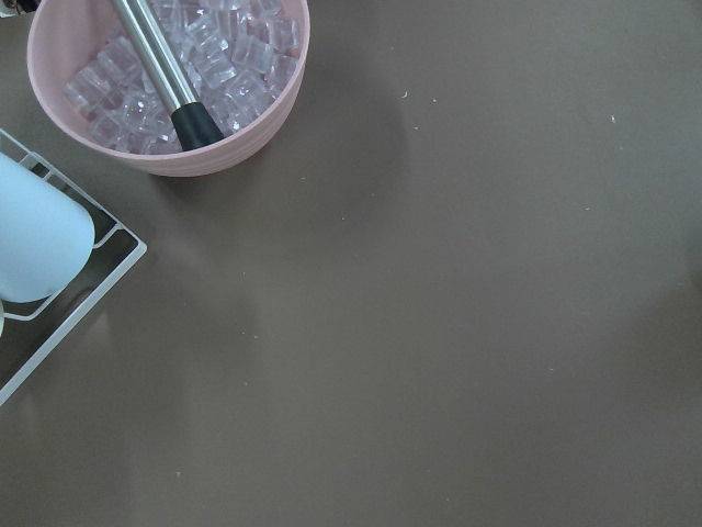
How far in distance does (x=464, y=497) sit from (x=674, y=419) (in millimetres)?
167

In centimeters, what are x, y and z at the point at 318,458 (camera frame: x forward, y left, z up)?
(37.0, 2.4, -13.9)

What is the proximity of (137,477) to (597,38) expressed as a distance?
0.53 metres

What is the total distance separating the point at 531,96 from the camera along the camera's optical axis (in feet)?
1.48

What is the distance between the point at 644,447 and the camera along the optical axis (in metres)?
0.37

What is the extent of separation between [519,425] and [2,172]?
36.5cm

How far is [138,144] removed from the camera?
38.3 cm

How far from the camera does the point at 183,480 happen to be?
36.6cm

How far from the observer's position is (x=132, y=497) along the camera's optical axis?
36.3 centimetres

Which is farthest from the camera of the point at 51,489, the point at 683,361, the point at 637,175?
the point at 637,175

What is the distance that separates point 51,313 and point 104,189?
4.29 inches

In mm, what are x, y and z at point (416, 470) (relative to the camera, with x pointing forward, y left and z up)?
(368, -47, -147)

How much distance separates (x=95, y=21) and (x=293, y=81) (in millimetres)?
179

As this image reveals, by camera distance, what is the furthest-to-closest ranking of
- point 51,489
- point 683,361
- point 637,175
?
point 637,175
point 683,361
point 51,489

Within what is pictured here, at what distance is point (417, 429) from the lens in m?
0.38

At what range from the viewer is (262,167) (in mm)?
432

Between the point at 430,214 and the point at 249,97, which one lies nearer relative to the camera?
the point at 249,97

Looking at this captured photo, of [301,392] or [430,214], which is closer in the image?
[301,392]

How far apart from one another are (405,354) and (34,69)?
1.089ft

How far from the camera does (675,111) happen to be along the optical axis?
445 mm

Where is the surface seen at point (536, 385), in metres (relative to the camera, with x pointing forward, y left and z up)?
(0.383, -0.139, -0.090)

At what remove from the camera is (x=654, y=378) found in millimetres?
385
